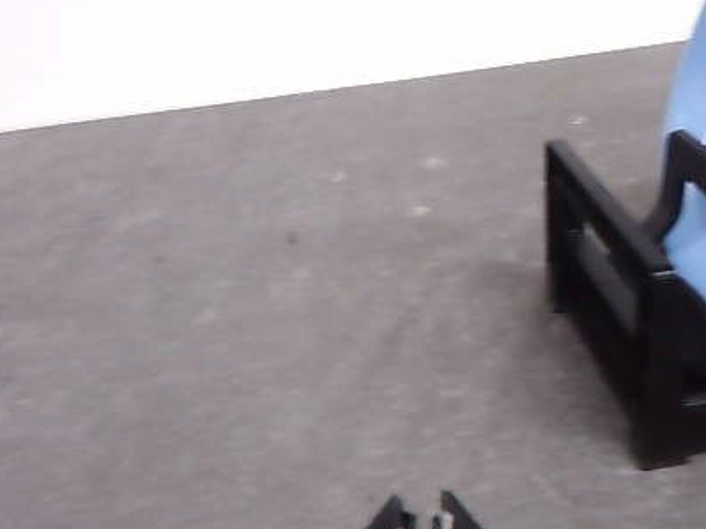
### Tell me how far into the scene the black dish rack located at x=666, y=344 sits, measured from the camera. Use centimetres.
I'd estimate 24.7 centimetres.

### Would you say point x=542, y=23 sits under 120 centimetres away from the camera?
yep

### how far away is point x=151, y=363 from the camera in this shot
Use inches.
Roughly 14.8 inches.

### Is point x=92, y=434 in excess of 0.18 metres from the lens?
yep

